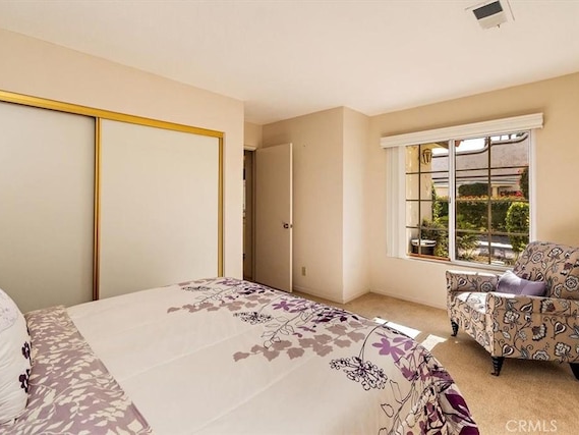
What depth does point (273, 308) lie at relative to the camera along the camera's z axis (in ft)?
5.19

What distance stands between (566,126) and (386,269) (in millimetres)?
2308

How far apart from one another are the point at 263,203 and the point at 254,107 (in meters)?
1.33

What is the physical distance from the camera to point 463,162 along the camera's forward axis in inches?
136

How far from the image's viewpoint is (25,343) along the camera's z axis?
100cm

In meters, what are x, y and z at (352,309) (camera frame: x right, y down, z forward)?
(0.73, 1.06, 3.50)

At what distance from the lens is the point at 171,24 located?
1997mm

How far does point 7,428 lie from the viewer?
2.41 feet

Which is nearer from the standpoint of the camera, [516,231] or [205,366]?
[205,366]

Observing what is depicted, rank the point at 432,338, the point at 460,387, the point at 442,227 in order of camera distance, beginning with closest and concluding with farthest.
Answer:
1. the point at 460,387
2. the point at 432,338
3. the point at 442,227

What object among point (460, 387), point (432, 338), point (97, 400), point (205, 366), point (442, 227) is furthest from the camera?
point (442, 227)

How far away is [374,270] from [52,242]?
3.51 m

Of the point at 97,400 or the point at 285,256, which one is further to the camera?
the point at 285,256

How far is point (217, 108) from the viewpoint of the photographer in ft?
10.4

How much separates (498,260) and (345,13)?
115 inches

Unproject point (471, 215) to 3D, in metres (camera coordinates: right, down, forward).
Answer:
(2.05, -0.02, 3.41)

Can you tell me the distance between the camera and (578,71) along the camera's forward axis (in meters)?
2.69

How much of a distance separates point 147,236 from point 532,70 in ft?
12.3

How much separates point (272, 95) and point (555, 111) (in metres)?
2.71

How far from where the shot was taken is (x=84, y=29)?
6.70 feet

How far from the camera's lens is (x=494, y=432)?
1.63m

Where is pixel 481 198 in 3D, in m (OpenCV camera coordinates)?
(2.12, -0.21, 3.33)

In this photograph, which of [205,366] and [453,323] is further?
[453,323]
